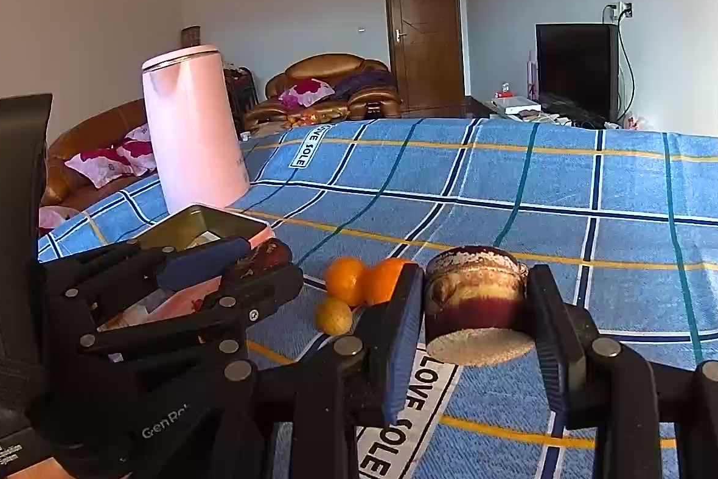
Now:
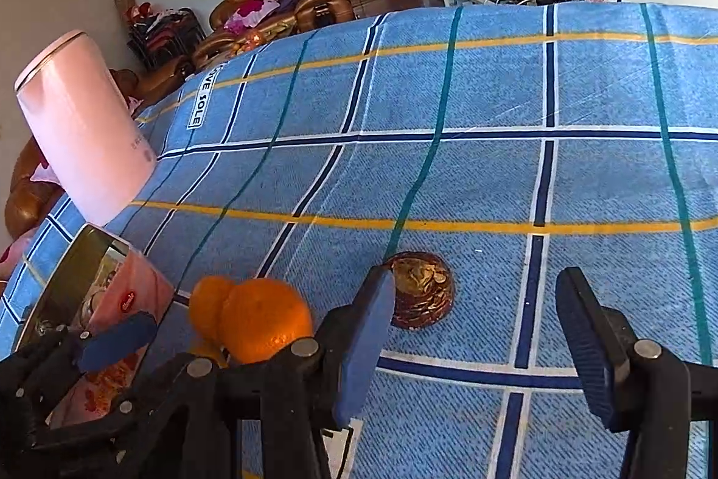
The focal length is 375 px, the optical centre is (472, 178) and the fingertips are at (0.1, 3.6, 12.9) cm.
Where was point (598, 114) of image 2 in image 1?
[627, 204]
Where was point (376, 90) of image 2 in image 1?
[471, 171]
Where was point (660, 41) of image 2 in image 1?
[674, 159]
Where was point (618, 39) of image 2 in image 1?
[645, 156]
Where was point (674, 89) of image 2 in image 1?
[680, 191]
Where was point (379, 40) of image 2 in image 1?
[475, 136]
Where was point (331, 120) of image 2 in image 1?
[434, 186]
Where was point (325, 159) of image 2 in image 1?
[429, 210]
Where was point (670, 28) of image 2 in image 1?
[681, 150]
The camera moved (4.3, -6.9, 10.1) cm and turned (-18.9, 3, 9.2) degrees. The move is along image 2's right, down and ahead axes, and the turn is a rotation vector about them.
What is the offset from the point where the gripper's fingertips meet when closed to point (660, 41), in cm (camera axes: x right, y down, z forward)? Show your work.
In image 1: (674, 159)
Lens distortion: too large to triangulate
Depth ≈ 24.3 cm
Right of the camera ≈ 14.1 cm
Down from the camera ≈ -10.3 cm
From the fingertips = (right, down, depth) − fingertips = (14.1, -10.3, 24.3) − (0.1, 3.6, 12.9) = (14.0, -13.9, 11.4) cm
Would closing now pinch that exact spot? no
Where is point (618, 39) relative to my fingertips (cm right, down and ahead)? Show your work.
In image 1: (645, 156)
Lens distortion: too large to triangulate
Depth ≈ 25.1 cm
Right of the camera ≈ 10.9 cm
Down from the camera ≈ -10.3 cm
From the fingertips = (right, down, depth) − fingertips = (10.9, -10.3, 25.1) − (0.1, 3.6, 12.9) = (10.8, -13.9, 12.2) cm
Would closing now pinch that exact spot? no
